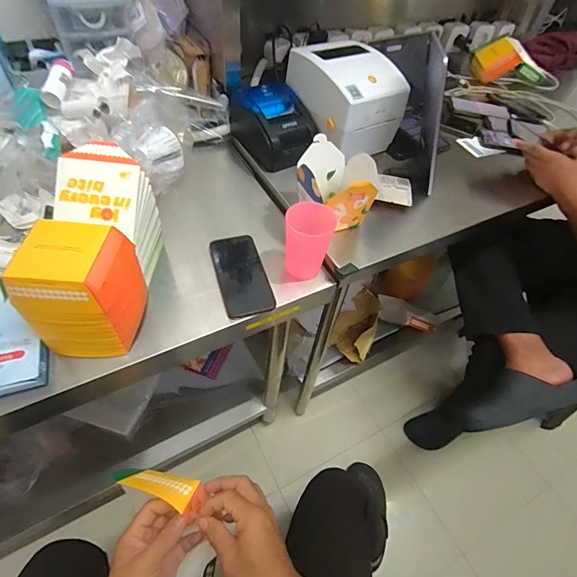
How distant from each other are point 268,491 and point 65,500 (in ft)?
1.72

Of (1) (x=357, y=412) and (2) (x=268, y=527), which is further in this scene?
(1) (x=357, y=412)

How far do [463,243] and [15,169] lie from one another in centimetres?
91.5

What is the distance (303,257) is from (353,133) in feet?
1.10

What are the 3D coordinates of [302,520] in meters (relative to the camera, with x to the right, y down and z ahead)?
(0.026, 0.434, 0.680)

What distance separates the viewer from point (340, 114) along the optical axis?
0.70 meters

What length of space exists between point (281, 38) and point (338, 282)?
795 millimetres

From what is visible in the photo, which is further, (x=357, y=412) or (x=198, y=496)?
(x=357, y=412)

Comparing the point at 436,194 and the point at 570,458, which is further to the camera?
the point at 570,458

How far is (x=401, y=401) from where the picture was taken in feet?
4.30

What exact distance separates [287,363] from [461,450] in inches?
26.96

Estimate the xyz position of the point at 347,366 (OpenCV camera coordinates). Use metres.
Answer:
(0.195, 0.257, 1.199)

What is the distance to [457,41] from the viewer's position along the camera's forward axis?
1286 mm

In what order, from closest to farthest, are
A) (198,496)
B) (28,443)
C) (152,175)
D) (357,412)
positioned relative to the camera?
1. (198,496)
2. (152,175)
3. (28,443)
4. (357,412)

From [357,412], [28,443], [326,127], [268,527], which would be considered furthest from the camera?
[357,412]

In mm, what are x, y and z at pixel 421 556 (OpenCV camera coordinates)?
(372, 752, 1017)

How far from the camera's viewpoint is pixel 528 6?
127.1 cm

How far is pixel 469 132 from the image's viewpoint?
940 mm

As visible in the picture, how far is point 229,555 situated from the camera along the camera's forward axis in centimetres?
40.3

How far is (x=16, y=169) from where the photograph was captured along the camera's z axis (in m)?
0.61

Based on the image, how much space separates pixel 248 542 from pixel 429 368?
108.4 cm

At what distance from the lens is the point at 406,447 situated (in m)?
1.24

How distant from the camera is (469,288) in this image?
2.851ft
